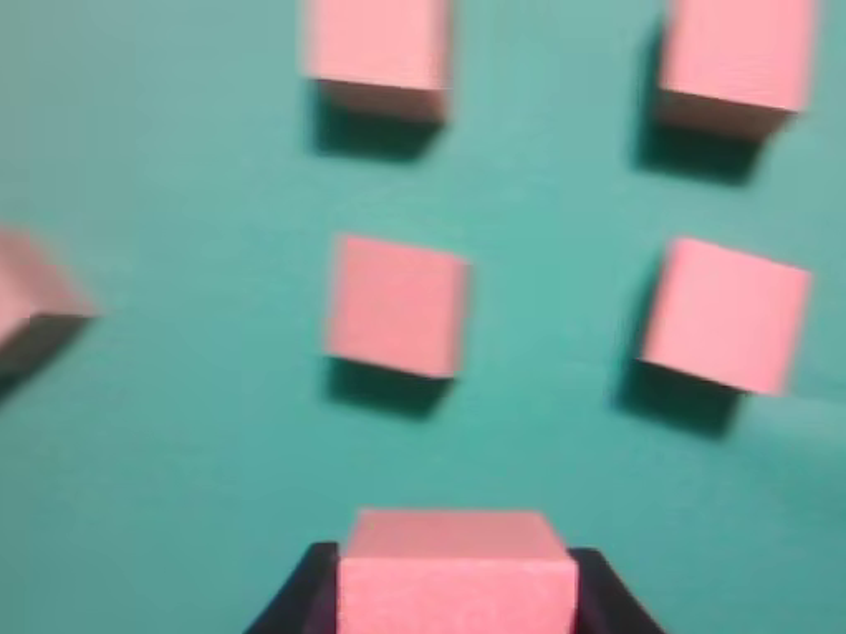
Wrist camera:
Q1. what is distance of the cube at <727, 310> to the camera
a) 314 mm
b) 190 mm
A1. b

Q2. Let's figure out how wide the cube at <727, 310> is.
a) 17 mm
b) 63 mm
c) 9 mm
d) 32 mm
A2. d

